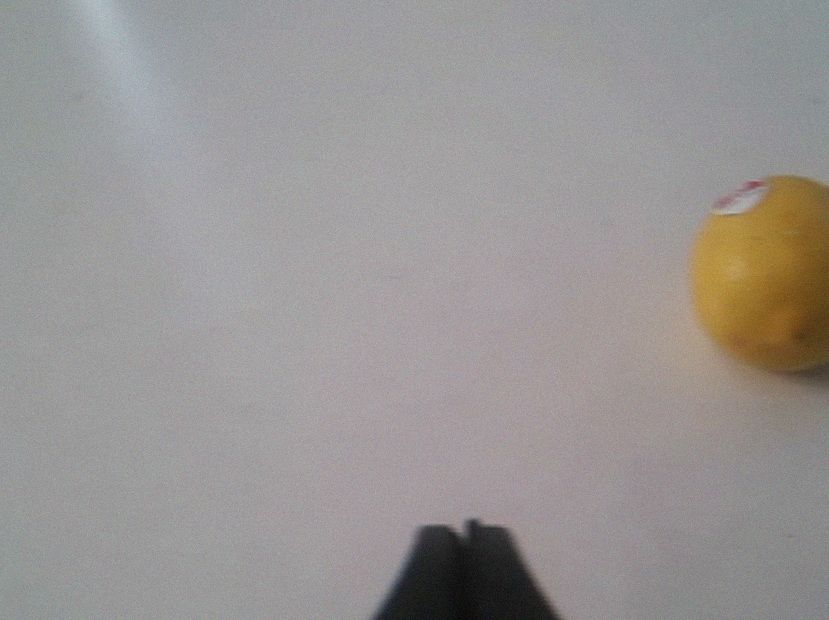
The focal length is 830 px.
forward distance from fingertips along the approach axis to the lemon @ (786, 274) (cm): 12.8
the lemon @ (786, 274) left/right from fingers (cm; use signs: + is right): 9.3
